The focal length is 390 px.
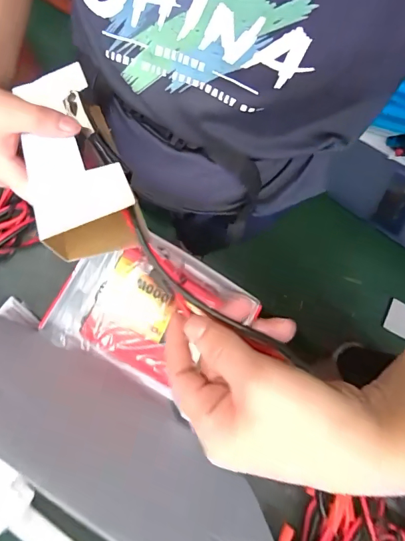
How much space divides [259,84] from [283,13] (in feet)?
0.23

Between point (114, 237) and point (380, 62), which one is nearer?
point (380, 62)

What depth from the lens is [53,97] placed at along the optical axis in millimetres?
361

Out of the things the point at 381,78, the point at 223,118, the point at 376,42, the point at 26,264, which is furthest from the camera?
the point at 26,264

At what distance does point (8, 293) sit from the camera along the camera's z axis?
0.64 meters

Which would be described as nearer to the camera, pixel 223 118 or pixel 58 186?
pixel 58 186

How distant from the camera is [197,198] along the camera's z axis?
18.01 inches

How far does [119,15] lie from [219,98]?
4.03 inches

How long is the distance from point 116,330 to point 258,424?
0.38m

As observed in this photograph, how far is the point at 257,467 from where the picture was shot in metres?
0.25

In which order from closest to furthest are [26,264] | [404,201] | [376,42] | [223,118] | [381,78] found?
[376,42] → [381,78] → [223,118] → [26,264] → [404,201]

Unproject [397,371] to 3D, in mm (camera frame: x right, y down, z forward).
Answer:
(117, 56, 296)

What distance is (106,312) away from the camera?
1.935ft

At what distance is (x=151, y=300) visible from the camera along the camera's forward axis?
604 mm

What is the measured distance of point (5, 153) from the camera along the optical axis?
0.30 meters

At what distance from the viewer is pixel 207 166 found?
38.9cm

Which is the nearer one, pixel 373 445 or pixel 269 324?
pixel 373 445

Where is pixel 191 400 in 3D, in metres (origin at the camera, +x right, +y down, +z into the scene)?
(-0.010, 0.075, 0.273)

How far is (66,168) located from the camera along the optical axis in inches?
11.27

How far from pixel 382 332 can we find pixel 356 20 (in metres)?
1.46

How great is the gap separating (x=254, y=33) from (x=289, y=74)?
0.126ft

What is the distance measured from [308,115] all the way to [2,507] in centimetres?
59.6

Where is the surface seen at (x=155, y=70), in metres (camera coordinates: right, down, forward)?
(-0.038, -0.164, 0.295)
